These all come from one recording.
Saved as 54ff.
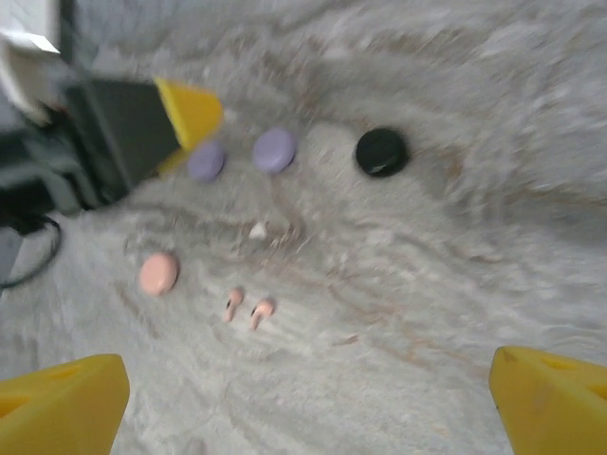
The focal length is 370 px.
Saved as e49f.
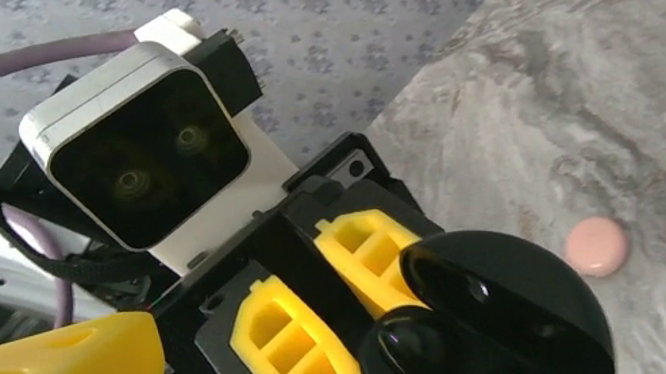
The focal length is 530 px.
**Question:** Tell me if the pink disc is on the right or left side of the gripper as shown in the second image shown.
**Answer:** right

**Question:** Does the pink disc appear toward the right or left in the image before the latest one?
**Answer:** left

